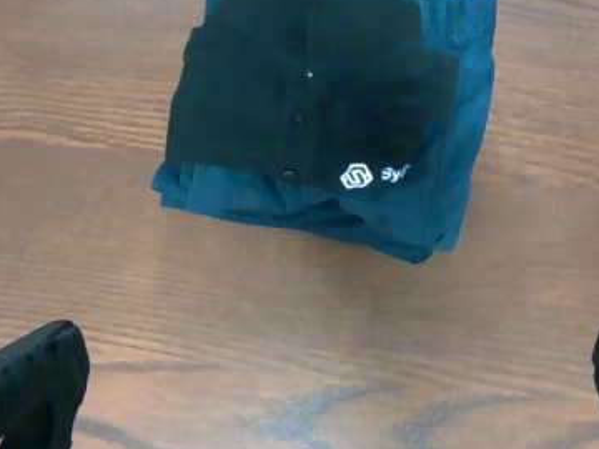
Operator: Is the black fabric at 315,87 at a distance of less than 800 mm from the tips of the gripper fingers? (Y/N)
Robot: Y
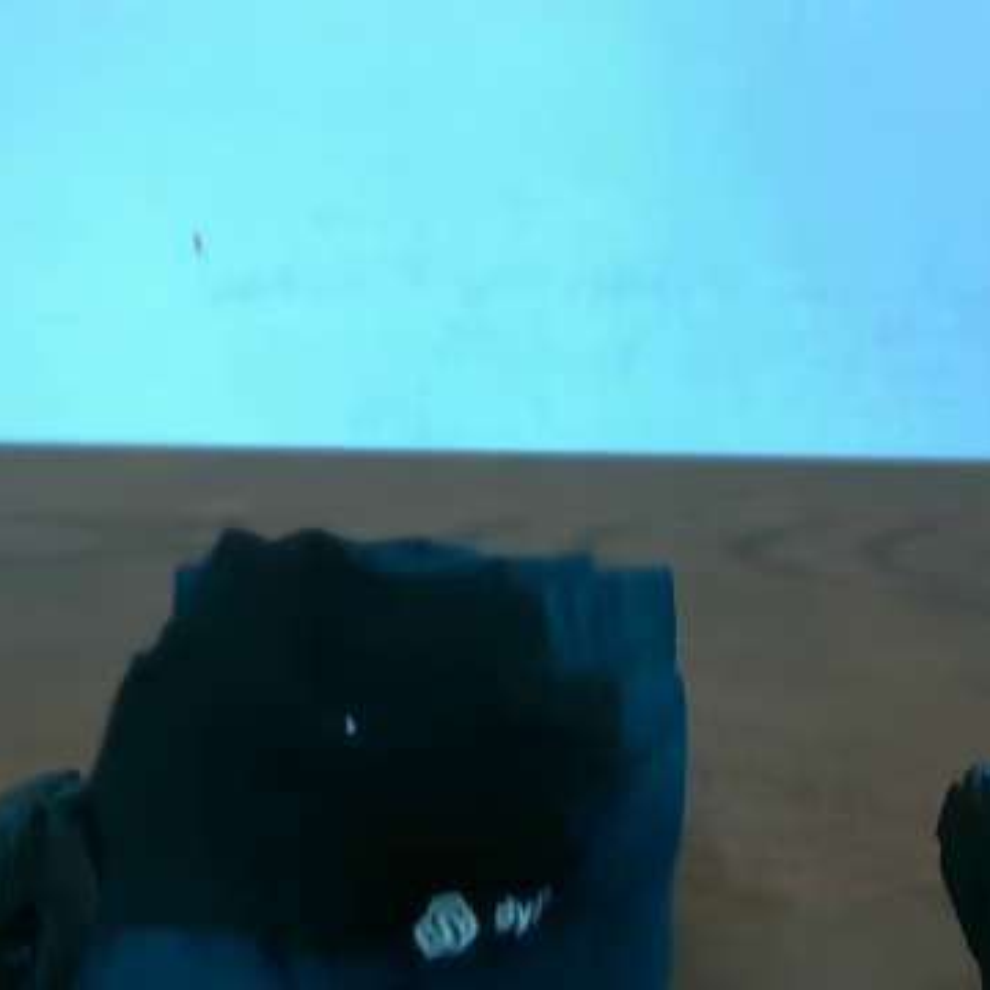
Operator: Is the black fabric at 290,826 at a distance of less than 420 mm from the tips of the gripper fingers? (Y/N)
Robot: Y
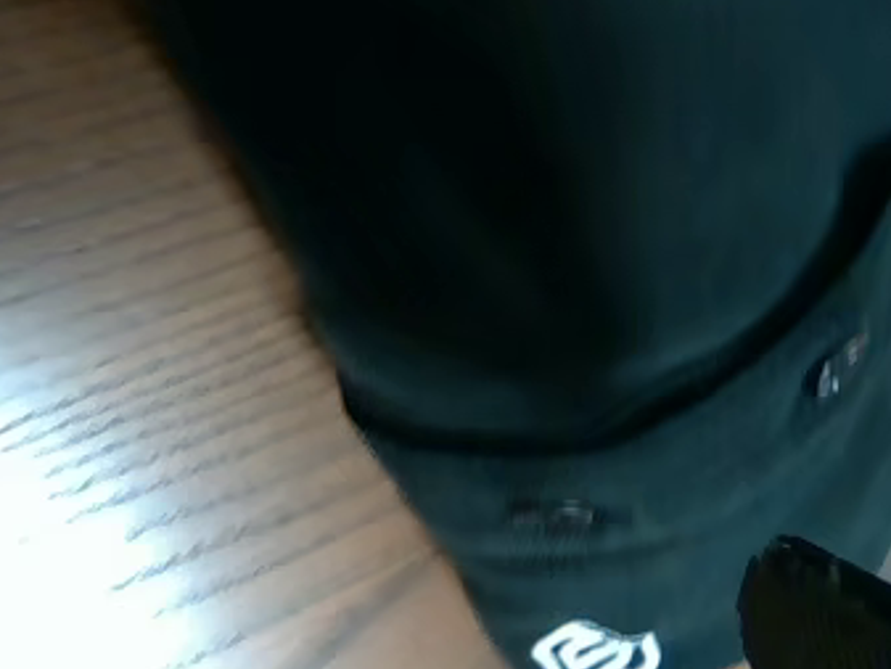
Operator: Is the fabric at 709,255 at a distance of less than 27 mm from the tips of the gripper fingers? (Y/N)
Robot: N
